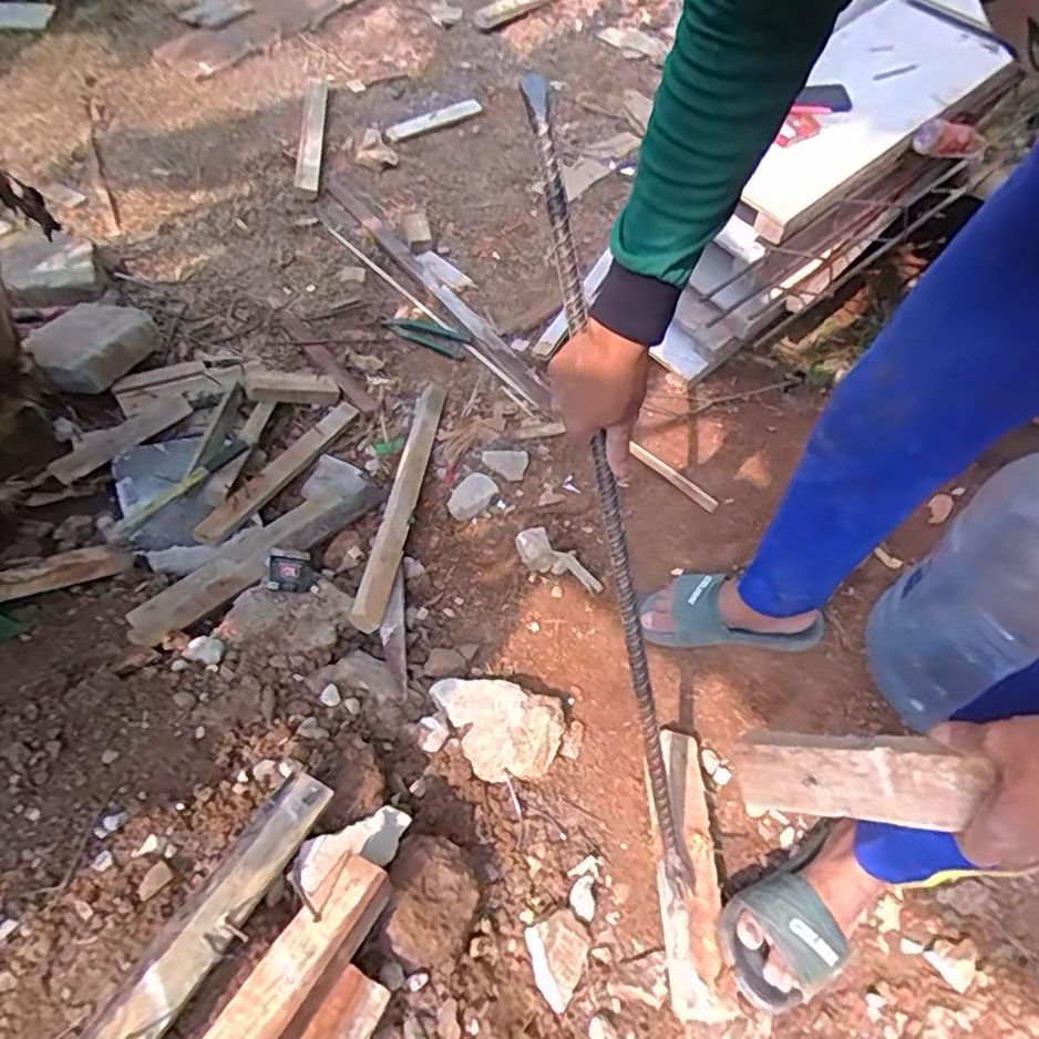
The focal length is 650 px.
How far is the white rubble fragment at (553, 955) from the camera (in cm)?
71.0
